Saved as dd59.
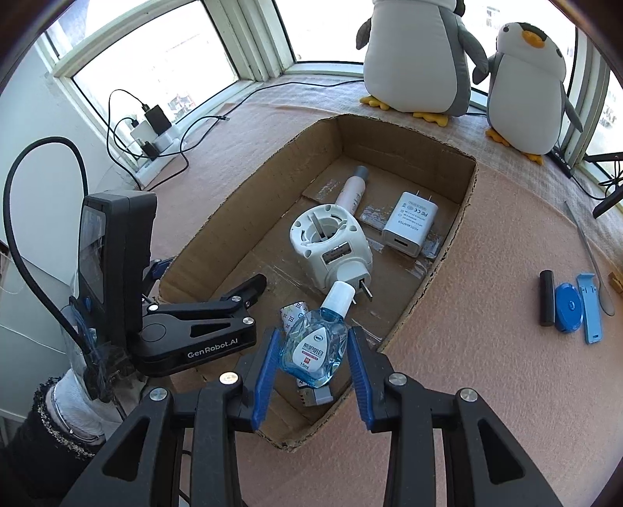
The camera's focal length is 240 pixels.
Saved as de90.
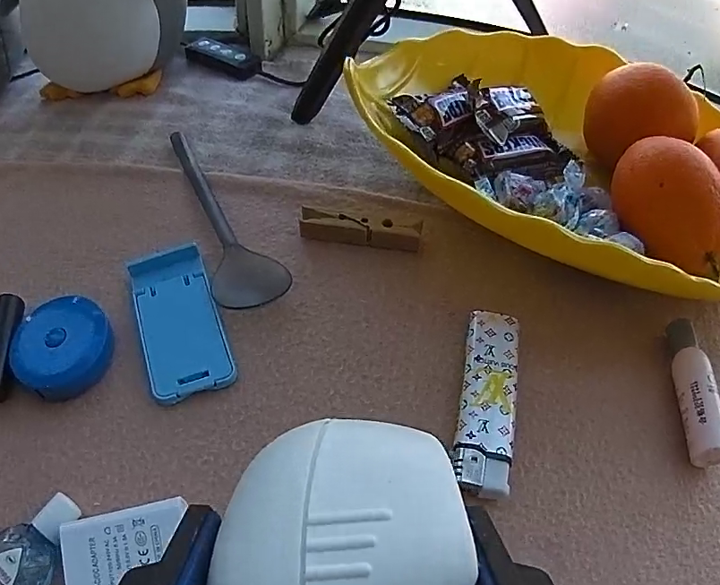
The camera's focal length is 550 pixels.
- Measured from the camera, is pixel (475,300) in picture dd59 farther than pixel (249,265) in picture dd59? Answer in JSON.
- {"estimate": false}
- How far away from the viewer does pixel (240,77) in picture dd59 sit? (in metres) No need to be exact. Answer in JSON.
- {"estimate_m": 0.49}
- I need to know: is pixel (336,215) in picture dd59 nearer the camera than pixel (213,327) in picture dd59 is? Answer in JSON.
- {"estimate": false}
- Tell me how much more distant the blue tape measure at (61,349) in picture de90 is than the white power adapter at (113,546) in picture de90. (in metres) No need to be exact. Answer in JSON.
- {"estimate_m": 0.06}
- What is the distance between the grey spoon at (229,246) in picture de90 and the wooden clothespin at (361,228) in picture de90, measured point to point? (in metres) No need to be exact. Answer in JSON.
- {"estimate_m": 0.06}
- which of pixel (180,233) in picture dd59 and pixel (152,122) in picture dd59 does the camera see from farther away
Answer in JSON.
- {"estimate": "pixel (152,122) in picture dd59"}
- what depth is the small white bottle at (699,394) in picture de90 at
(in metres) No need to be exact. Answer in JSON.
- {"estimate_m": 0.21}
